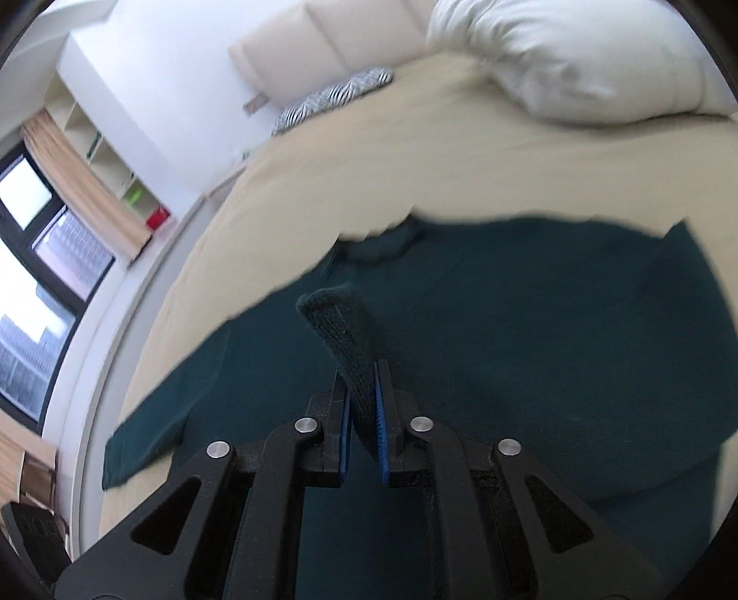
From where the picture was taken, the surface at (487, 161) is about 32.9 cm away.
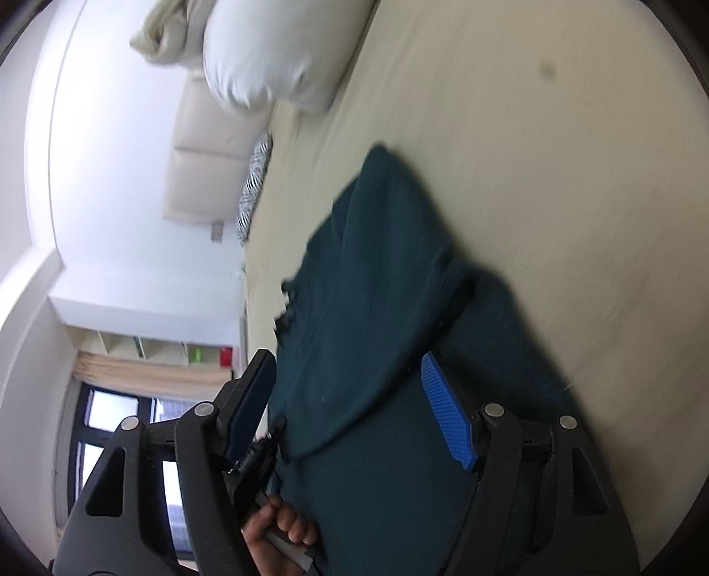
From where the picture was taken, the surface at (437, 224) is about 15.9 cm away.
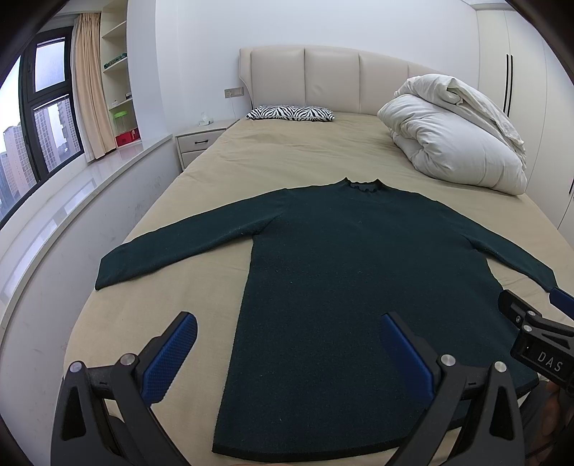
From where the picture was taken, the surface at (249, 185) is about 49.5 cm away.
